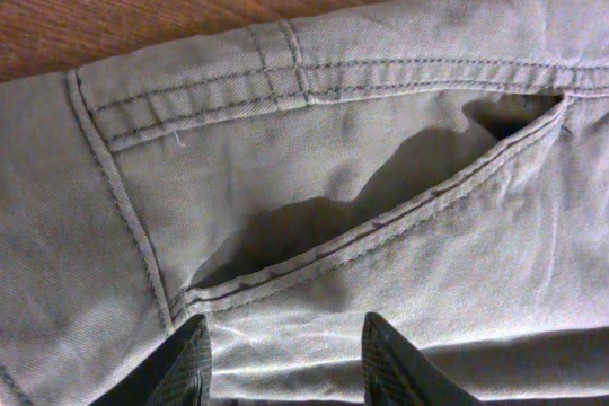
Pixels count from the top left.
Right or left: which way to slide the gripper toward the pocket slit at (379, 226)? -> right
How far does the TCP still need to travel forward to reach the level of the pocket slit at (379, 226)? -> 2.1 centimetres
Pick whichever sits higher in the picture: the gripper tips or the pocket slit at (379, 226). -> the pocket slit at (379, 226)
